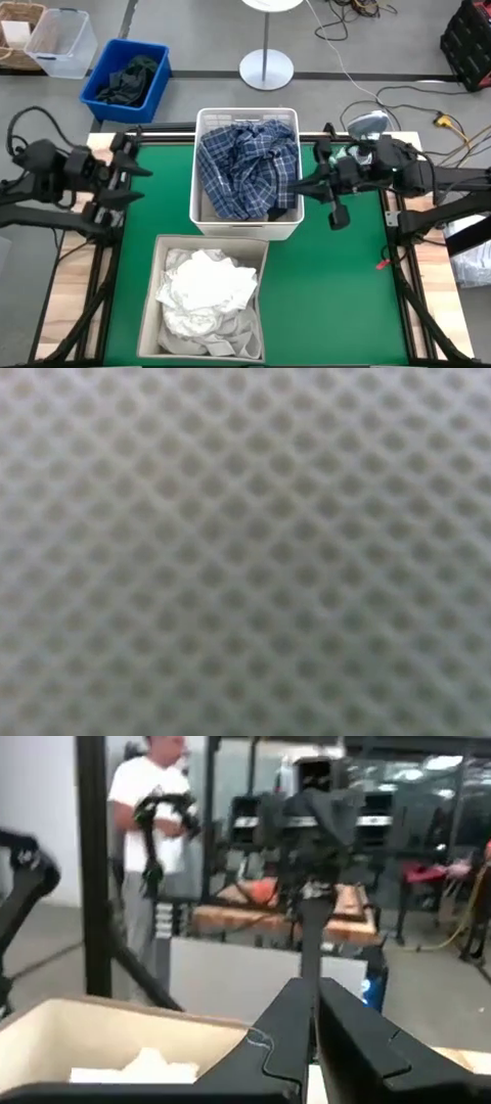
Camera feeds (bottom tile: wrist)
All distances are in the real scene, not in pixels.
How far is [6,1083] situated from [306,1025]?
50.6 cm

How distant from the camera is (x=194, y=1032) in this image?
0.490 meters

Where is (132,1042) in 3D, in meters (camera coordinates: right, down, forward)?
(-0.140, 0.154, 0.516)

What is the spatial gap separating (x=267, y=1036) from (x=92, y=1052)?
52.3cm

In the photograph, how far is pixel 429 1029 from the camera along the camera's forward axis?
232.0 centimetres

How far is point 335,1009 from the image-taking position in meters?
0.083

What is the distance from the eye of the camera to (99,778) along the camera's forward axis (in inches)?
22.52

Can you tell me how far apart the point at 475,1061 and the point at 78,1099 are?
0.881m

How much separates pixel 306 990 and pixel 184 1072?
37.4cm

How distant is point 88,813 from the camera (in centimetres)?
58.5

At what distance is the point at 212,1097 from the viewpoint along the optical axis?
34 mm

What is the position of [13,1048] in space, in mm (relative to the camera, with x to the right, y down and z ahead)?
(-259, 144, 473)

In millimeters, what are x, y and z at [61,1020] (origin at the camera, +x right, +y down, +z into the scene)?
(-232, 128, 532)

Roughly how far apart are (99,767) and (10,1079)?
1.317ft

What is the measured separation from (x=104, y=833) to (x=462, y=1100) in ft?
2.010

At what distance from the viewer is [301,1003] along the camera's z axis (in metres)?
0.086

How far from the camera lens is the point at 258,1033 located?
0.071 metres

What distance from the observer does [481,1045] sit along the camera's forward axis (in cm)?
217.8
